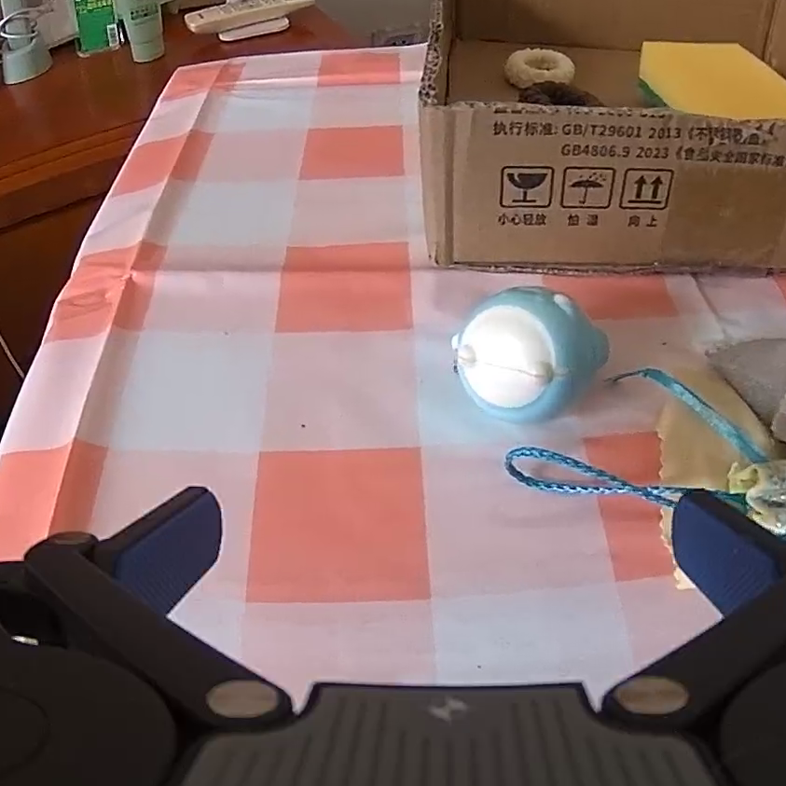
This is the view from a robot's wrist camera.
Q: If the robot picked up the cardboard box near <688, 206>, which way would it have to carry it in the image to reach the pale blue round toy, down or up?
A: Down.
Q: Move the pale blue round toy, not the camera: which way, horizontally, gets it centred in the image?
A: Left.
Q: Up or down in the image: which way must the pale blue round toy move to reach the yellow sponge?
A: Up.
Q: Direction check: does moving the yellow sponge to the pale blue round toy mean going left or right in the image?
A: Left.
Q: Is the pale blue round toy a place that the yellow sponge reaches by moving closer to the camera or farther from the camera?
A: Closer.
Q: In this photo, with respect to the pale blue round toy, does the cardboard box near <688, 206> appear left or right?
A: Right.
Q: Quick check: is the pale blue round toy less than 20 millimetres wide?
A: No.
